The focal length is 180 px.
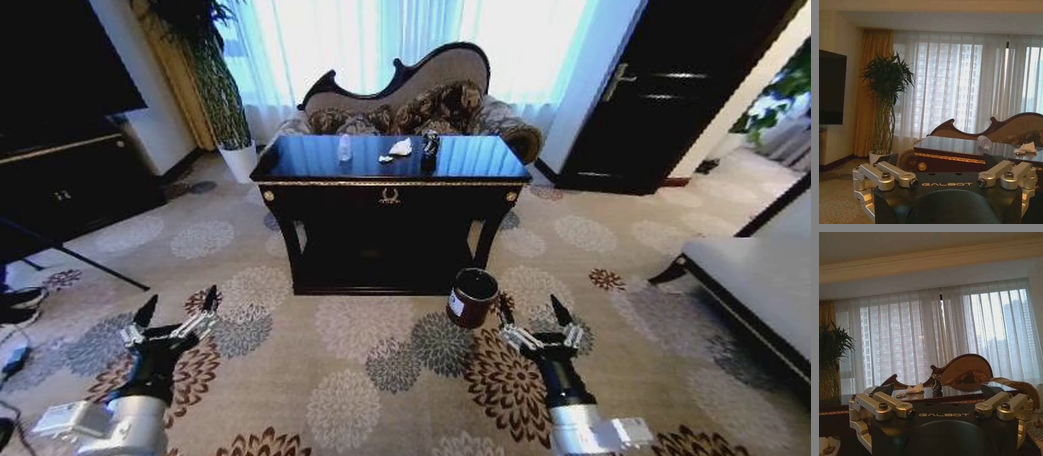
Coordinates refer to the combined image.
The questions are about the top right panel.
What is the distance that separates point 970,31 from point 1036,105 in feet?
5.102

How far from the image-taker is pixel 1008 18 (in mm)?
2235

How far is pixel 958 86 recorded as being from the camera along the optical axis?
3.058m

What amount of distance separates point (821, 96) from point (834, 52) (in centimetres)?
65.8

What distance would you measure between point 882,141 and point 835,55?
4.047 ft

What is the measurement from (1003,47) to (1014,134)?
1484 millimetres

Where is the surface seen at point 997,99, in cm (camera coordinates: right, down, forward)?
(108.5, -20.3, 298.4)

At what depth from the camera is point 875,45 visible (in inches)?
120.15

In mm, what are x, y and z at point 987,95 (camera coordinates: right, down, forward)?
(915, -280, 3004)

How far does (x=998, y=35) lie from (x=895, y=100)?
1935 millimetres

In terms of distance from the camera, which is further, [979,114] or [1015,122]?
[979,114]

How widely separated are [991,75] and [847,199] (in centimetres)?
262.4

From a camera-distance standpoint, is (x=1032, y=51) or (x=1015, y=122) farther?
(x=1032, y=51)

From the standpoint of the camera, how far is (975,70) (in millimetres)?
3018

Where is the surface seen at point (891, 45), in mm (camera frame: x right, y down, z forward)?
(-661, -1112, 3072)

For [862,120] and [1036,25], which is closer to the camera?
[1036,25]

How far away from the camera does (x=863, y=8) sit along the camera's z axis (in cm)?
232.4

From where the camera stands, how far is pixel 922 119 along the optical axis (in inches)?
123.97

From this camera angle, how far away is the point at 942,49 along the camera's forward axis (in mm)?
3077

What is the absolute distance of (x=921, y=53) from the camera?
3.128 m

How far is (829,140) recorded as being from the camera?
8.391ft
